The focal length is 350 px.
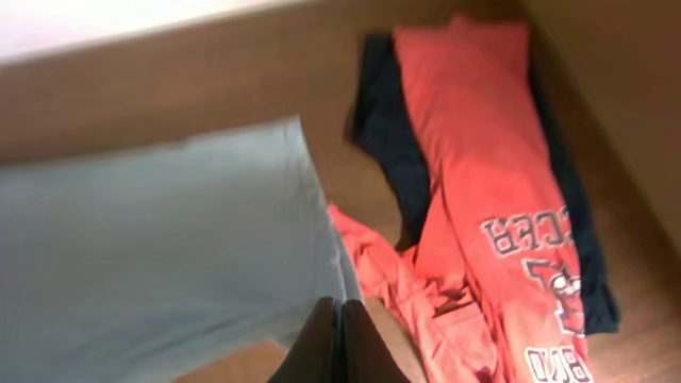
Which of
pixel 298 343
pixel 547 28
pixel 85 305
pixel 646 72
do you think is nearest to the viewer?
pixel 298 343

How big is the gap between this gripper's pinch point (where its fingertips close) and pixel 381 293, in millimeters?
349

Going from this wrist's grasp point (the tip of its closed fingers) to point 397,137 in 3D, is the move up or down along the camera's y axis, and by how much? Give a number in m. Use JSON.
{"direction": "up", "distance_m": 0.111}

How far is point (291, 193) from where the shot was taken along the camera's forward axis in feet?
1.581

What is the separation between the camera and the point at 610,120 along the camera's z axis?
1.751ft

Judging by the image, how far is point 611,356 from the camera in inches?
17.06

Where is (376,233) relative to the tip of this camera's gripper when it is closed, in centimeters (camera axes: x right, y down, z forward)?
(4.9, 2.0, 34.7)

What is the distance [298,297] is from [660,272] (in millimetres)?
496

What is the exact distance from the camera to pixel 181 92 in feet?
1.754

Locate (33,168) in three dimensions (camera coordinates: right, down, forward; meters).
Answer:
(-0.428, -0.031, 0.481)

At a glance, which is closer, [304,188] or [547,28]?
[304,188]

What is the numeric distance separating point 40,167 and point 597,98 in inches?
33.22

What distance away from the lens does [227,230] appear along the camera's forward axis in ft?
1.504

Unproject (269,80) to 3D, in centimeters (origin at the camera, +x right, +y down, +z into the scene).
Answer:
(-10.8, -17.6, 54.9)

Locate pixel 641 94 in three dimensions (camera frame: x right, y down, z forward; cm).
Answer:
(43.0, -13.7, 48.4)

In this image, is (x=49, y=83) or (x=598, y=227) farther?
(x=49, y=83)

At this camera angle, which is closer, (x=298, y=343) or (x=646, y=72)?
(x=298, y=343)

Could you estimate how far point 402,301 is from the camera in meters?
0.415

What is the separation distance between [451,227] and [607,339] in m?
0.247

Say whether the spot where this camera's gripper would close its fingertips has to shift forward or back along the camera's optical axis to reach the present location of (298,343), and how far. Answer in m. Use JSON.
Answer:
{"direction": "back", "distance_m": 0.027}

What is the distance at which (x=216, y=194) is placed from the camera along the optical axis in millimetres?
480

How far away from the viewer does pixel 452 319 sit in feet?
1.312

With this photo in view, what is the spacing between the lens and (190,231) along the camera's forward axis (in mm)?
456

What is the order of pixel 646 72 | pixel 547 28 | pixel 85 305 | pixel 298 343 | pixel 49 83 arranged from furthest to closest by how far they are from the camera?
pixel 547 28
pixel 49 83
pixel 646 72
pixel 85 305
pixel 298 343

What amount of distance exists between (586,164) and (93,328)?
0.713 metres

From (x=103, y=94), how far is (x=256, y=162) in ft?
0.876

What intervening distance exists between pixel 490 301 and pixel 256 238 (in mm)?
297
